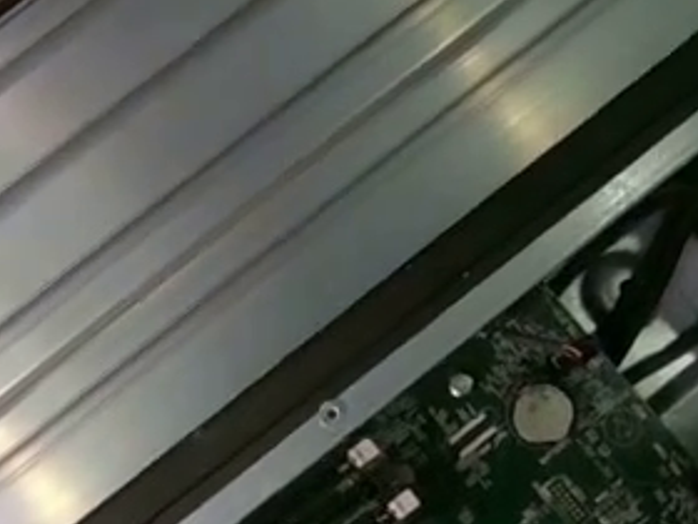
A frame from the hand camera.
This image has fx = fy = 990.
Check which of the surface at (594, 195) and the surface at (380, 253) is farther from the camera.
The surface at (380, 253).
If I'm looking through this camera, how far away is the surface at (387, 86)?
0.382 m.
Estimate how far from the lens the surface at (195, 452) is.
0.181 m.
Pick the farther one: the surface at (300, 360) or the surface at (11, 220).
The surface at (11, 220).
How far apart are the surface at (195, 452) and the surface at (300, 360) in real space, point to point?
0.026 m.
Camera distance of the surface at (41, 325)?
0.367 m.
Tell me the distance between the surface at (41, 325) and the surface at (380, 253).
0.130 m.
